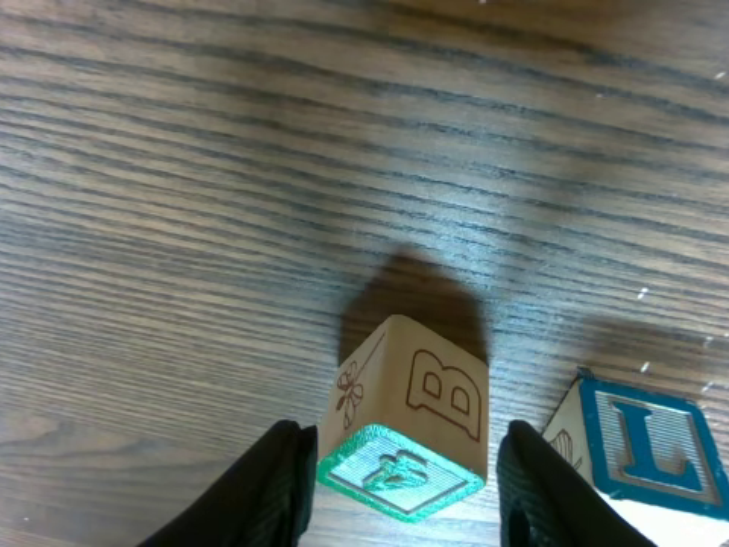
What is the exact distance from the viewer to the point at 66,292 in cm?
13.6

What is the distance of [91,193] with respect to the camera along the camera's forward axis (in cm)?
11.2

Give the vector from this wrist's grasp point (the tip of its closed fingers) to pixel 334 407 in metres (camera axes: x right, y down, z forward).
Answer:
(-0.011, -0.003, 0.020)

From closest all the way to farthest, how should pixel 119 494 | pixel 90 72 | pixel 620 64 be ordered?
pixel 620 64 → pixel 90 72 → pixel 119 494

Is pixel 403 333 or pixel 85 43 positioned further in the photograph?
pixel 403 333

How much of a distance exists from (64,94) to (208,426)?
0.108m

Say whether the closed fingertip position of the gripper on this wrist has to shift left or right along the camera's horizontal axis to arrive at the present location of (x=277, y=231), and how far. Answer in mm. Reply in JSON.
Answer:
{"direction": "left", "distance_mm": 23}

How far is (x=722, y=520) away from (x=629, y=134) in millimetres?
78

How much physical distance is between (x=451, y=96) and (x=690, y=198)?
1.82 inches

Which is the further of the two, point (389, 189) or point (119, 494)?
point (119, 494)

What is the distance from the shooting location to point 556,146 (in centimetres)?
8.4

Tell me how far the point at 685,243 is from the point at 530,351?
0.041m

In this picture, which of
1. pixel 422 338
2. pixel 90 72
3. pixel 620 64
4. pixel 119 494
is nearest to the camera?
pixel 620 64

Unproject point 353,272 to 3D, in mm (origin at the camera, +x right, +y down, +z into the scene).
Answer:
(-2, 0, 111)

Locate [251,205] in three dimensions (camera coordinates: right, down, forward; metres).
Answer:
(-0.024, -0.014, 0.105)

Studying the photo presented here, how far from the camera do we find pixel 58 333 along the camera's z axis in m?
0.149

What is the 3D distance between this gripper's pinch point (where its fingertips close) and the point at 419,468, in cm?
1.0

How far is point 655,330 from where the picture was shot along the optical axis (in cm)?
10.3

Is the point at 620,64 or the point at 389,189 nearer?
the point at 620,64

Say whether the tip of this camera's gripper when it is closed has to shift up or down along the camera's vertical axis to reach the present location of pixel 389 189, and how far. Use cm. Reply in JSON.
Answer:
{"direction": "up", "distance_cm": 5.0}

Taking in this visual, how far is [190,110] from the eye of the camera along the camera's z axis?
0.310ft

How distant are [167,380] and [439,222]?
102mm

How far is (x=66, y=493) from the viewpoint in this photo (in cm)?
22.4

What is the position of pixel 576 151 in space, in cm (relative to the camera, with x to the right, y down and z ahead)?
(3.7, -2.1, 8.3)

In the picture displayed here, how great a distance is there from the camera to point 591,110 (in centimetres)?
7.9

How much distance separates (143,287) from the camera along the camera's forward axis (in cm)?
12.8
